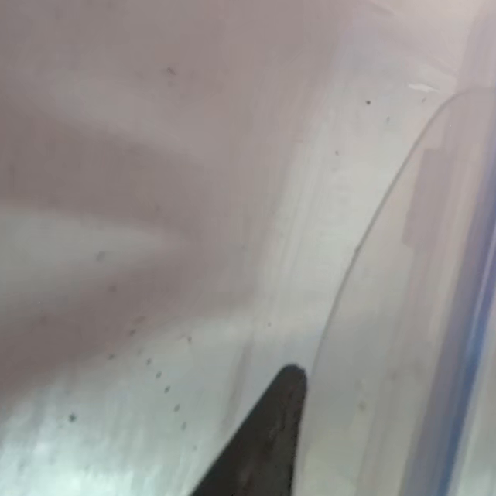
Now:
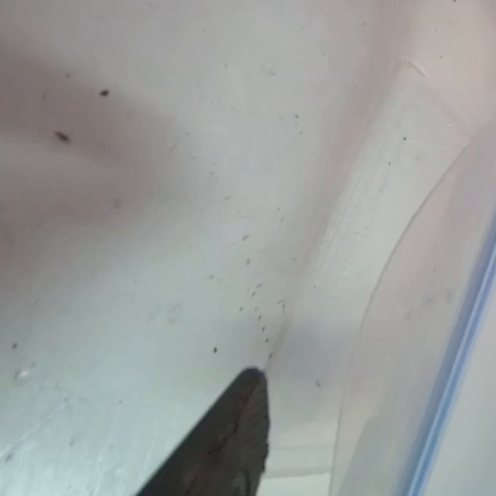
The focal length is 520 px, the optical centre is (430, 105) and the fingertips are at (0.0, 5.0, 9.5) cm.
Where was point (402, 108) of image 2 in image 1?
[359, 63]
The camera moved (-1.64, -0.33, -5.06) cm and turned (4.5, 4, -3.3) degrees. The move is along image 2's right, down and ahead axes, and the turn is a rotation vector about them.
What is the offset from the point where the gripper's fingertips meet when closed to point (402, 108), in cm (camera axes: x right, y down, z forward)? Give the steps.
In image 1: (359, 63)
Lens distortion: small
Corrected for the turn = (359, 63) rotated by (-4.5, -4, 3.3) degrees = (323, 99)
Disparity in x = 323 - 402 = -79 px
Pixels from centre = 323 - 430 = -107 px
Depth = (focal length * move right - pixels from centre * move ahead) / disparity = (520 * (-1.64) - (-107) * (-5.06)) / (-79) = (-852.8 - 541.42) / (-79) = -1394.22 / (-79) = 17.6 cm
Right of the camera = (x - centre x) * depth / focal length = (402 - 430) * 17.6 / 520 = -0.9 cm
Down from the camera = (y - centre y) * depth / focal length = (108 - 105) * 17.6 / 520 = 0.1 cm
Offset = (right, down, depth) - fingertips = (-0.9, 0.1, 17.6) - (0.0, 5.0, 9.5) = (-0.9, -4.9, 8.1) cm
Between the fingers? no
